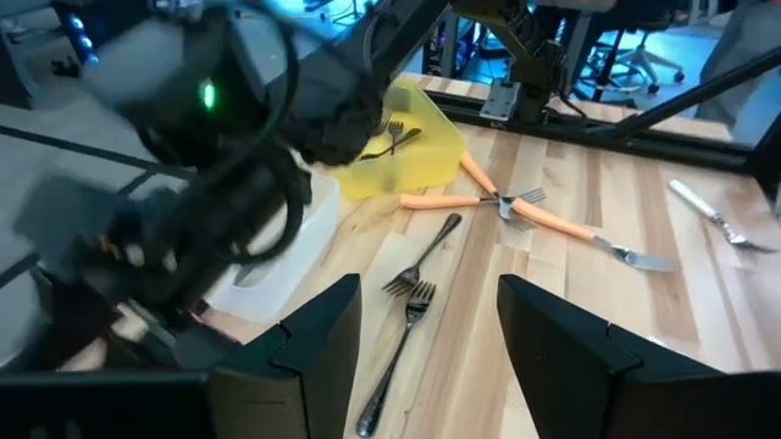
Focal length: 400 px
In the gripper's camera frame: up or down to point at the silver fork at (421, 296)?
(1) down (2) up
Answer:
(1)
